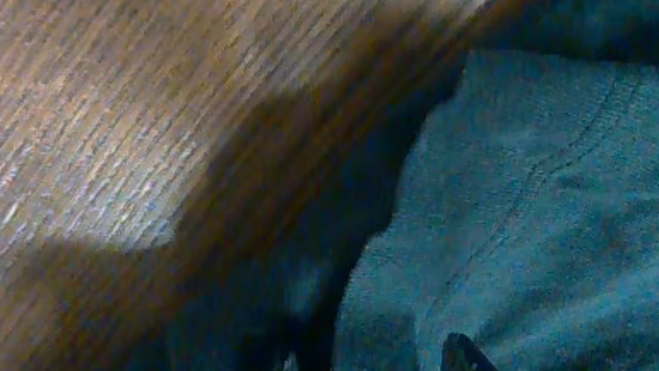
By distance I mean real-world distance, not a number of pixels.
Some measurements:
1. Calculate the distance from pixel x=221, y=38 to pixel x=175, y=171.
~2.4 cm
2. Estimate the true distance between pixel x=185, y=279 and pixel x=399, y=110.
~5.1 cm
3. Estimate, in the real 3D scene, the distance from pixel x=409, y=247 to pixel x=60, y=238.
~6.0 cm
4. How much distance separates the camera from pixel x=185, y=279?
~10.7 cm
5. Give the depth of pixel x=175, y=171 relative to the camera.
~9.6 cm
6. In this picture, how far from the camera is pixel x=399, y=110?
~9.7 cm
